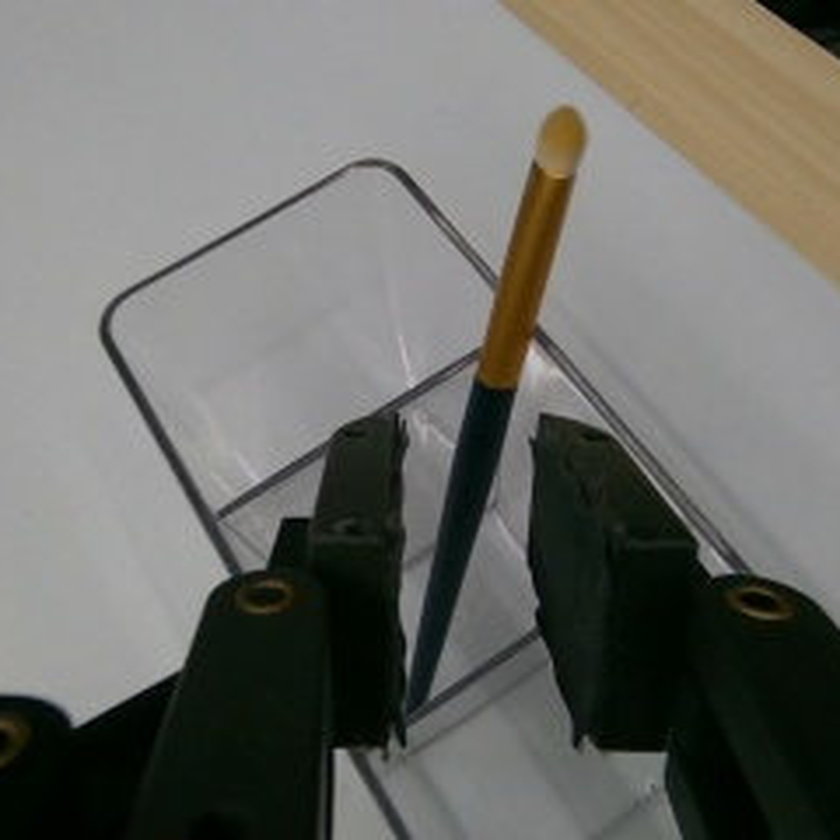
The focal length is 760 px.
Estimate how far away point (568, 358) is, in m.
0.23
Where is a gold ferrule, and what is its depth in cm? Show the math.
Pixel: (547, 190)
Edges: (495, 385), (551, 175)
Apparent size = √((551 − 495)² + (385 − 175)²) = 217 px
True size ≈ 3.1 cm
Depth = focal length × true size ÷ apparent size = 760 × 3.1 ÷ 217 = 10.9 cm
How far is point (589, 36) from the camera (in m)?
0.32
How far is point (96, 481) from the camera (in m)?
0.23
